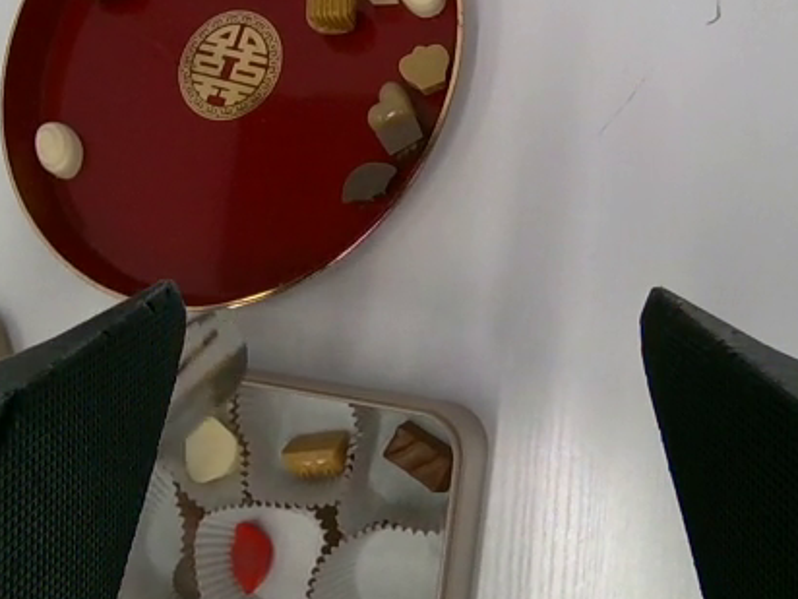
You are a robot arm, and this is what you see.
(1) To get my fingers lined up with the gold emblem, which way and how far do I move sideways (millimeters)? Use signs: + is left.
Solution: +114
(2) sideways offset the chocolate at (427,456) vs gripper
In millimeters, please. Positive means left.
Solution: -4
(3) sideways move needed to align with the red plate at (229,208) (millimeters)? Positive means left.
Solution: +110
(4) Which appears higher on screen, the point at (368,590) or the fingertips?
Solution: the fingertips
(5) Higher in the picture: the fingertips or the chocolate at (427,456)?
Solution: the fingertips
